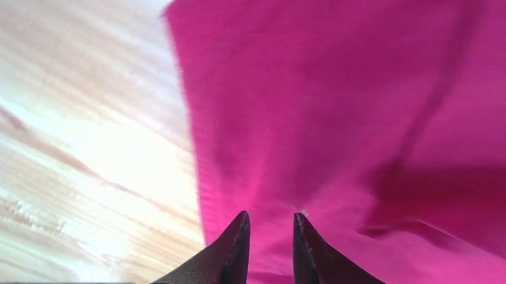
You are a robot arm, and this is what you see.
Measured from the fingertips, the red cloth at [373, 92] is 66 millimetres away.
